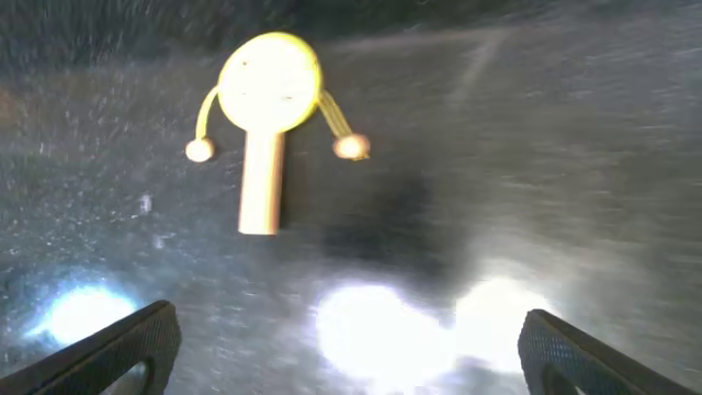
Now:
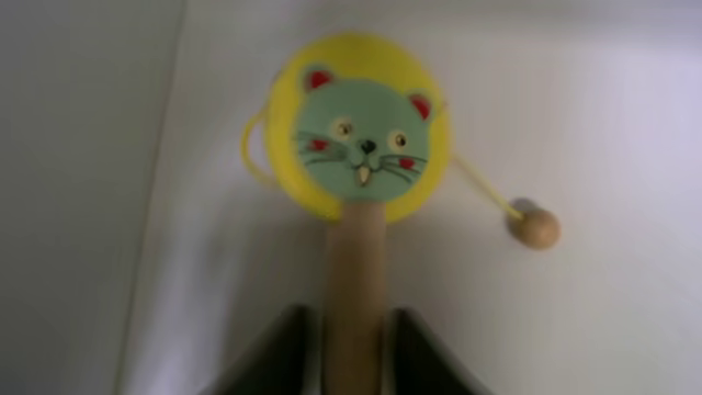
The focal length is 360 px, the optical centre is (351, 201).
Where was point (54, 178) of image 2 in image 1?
out of view
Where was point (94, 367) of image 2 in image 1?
out of view
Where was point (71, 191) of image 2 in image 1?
out of view
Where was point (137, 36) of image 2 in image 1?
out of view
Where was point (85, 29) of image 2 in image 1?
out of view
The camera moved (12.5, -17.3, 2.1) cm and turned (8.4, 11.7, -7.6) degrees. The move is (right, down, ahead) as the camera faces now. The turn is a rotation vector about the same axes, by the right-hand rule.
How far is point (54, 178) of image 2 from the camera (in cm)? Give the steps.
Match in image 1: out of view, so can't triangulate
Depth ≈ 11.9 cm
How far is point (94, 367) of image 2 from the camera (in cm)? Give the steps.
Match in image 1: out of view, so can't triangulate
Depth ≈ 11.2 cm
